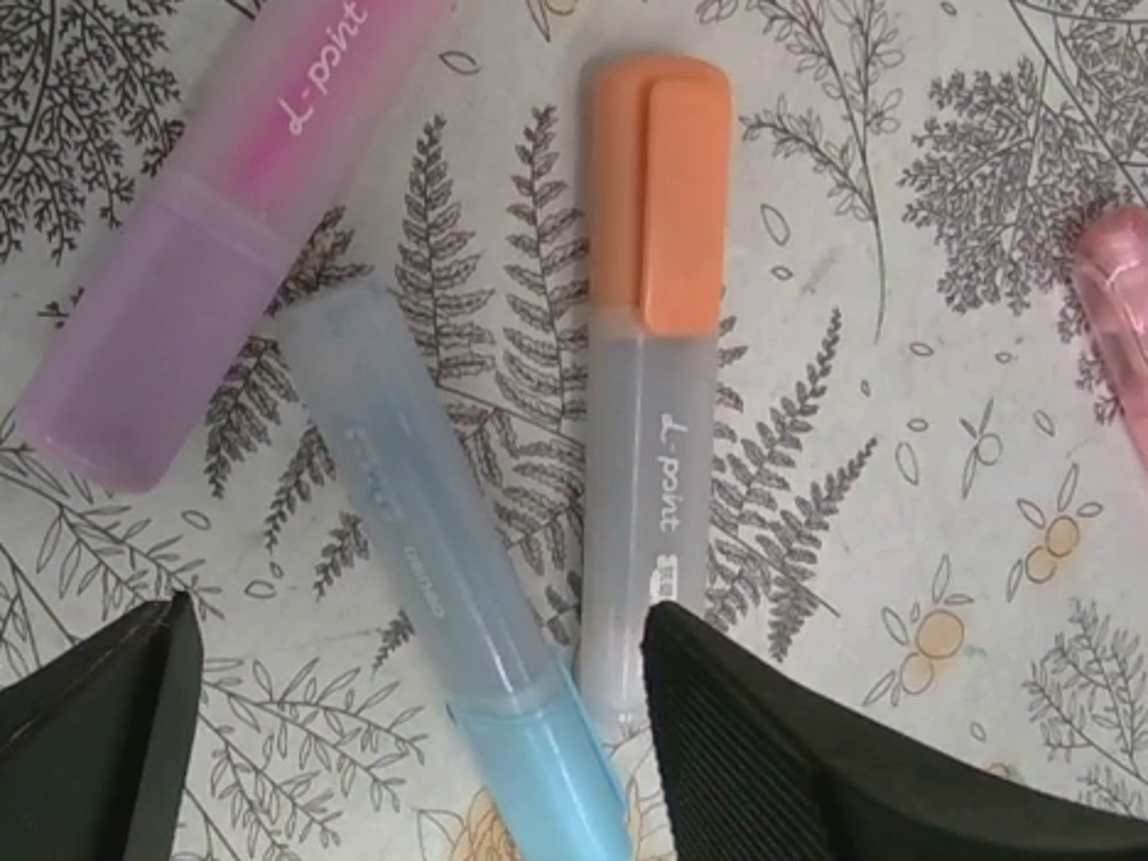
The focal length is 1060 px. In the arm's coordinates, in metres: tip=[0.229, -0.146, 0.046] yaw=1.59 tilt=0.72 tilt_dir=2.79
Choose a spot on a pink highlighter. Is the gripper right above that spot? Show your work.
Pink highlighter: pixel (305, 87)
Going straight down, the gripper lands at: (349, 540)
Gap right in the picture ≈ -0.010 m
Gap up in the picture ≈ 0.073 m
Picture right, in the arm's axes = (cos(yaw), sin(yaw)) = (cos(1.59), sin(1.59)) = (-0.019, 1.000)
Picture up, in the arm's axes = (-sin(yaw), cos(yaw)) = (-1.000, -0.019)
Move = gap right * picture right + gap up * picture up = -0.010 * (-0.019, 1.000) + 0.073 * (-1.000, -0.019) = (-0.073, -0.011) m
Target = tip + move = (0.229, -0.146) + (-0.073, -0.011) = (0.156, -0.157) m
Length of the move = sqrt((-0.073)^2 + (-0.011)^2) = 0.074 m
Lined up (within 0.02 m)? 0.074 >= 0.02, so no
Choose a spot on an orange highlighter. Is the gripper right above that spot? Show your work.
Orange highlighter: pixel (658, 99)
Going straight down, the gripper lands at: (349, 540)
Gap right in the picture ≈ 0.048 m
Gap up in the picture ≈ 0.074 m
Picture right, in the arm's axes = (cos(yaw), sin(yaw)) = (cos(1.59), sin(1.59)) = (-0.019, 1.000)
Picture up, in the arm's axes = (-sin(yaw), cos(yaw)) = (-1.000, -0.019)
Move = gap right * picture right + gap up * picture up = 0.048 * (-0.019, 1.000) + 0.074 * (-1.000, -0.019) = (-0.075, 0.047) m
Target = tip + move = (0.229, -0.146) + (-0.075, 0.047) = (0.154, -0.099) m
Length of the move = sqrt((-0.075)^2 + 0.047^2) = 0.089 m
Lined up (within 0.02 m)? 0.089 >= 0.02, so no
